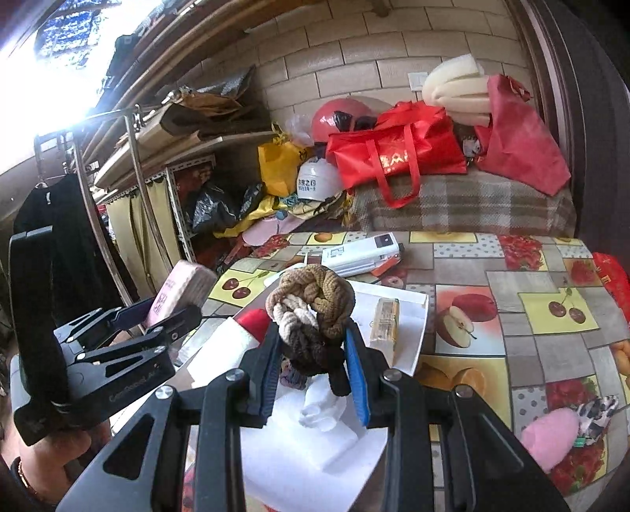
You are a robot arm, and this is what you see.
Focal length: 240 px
Determine whether pixel (491, 423) or pixel (480, 156) is closer to the camera. Answer in JSON.

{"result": "pixel (491, 423)"}

Which object lies further away from the lens, pixel (151, 312) or pixel (334, 140)? Answer in JSON.

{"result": "pixel (334, 140)"}

Give me the depth of pixel (130, 143). Answer in millimeters. Answer in JSON.

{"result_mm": 602}

Find how much deeper pixel (170, 267) is than pixel (293, 260) in this image. Answer in millimeters. Answer in JSON.

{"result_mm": 278}

Tell me the distance between pixel (491, 423) and pixel (293, 260). Answer in millimeters. Answer in JSON.

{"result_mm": 522}

How much is the distance from pixel (151, 312) to pixel (480, 156), in millimeters? Answer in JSON.

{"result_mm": 871}

